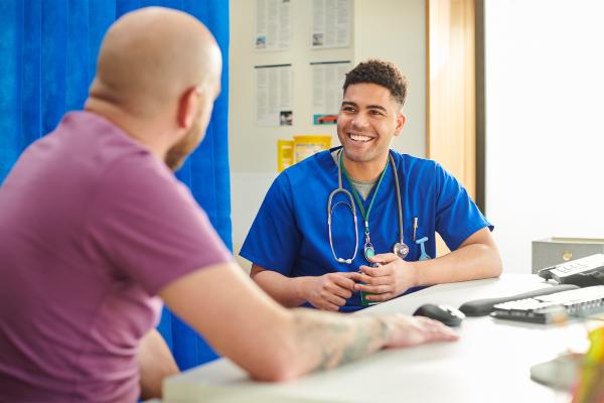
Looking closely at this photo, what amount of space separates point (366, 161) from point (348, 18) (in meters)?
1.75

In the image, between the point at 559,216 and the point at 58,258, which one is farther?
the point at 559,216

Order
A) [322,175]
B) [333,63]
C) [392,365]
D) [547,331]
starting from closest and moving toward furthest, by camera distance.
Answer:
[392,365]
[547,331]
[322,175]
[333,63]

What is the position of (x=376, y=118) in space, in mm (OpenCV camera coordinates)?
(227, -252, 2160)

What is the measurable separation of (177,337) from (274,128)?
5.98 ft

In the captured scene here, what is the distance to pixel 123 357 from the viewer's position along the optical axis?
89 centimetres

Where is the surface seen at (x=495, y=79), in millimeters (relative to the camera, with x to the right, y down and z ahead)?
(1071, -676, 3938)

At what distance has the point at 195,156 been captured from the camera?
2242 mm

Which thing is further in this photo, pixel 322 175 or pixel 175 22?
pixel 322 175

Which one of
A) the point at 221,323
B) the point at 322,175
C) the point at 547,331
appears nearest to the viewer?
the point at 221,323

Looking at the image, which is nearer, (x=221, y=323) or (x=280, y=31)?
(x=221, y=323)

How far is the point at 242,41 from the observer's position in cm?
388

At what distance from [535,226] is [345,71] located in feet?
4.29

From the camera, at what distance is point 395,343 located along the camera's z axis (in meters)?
1.03

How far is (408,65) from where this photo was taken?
132 inches

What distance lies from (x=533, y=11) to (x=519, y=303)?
2864 mm

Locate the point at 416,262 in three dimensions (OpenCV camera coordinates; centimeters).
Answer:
(30, 16, 184)

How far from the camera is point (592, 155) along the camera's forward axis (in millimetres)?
3729

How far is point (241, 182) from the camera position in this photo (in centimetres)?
386

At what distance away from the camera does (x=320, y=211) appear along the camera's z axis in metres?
2.04

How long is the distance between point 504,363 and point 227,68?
1.59m

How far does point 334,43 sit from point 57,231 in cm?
302

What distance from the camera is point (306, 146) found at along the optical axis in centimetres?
369
